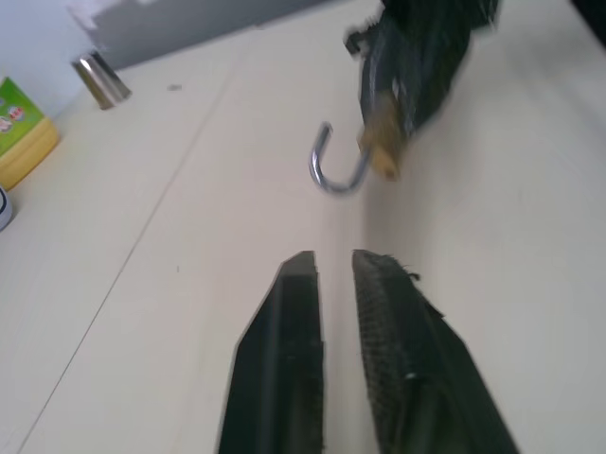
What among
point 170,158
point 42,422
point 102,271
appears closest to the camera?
point 42,422

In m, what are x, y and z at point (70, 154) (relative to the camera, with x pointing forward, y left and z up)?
(0.520, 0.327, 0.105)

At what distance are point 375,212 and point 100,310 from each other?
22.6 cm

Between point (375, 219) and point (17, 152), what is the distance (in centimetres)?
49.6

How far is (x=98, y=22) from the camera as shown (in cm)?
62.9

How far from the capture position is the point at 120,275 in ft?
1.021

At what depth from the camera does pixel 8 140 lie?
18.70 inches

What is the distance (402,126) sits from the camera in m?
0.127

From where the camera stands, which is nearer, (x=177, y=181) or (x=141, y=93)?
(x=177, y=181)

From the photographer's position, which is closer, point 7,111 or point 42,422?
point 42,422

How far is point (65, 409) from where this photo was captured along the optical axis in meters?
0.245

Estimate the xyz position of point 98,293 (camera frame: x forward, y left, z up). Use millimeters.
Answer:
(307, 169, -54)

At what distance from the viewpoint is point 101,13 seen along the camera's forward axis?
2.032ft

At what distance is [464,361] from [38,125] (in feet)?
2.015

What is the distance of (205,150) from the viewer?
385 millimetres

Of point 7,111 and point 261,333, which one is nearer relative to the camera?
point 261,333

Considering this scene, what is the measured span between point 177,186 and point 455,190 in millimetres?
252

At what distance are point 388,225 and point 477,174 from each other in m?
0.067

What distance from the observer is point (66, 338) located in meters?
0.286

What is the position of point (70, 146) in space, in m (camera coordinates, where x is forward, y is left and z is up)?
(0.540, 0.339, 0.122)

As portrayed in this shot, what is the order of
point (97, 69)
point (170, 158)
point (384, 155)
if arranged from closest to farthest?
point (384, 155), point (170, 158), point (97, 69)

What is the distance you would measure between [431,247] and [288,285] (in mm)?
164

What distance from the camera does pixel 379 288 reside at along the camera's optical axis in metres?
0.076
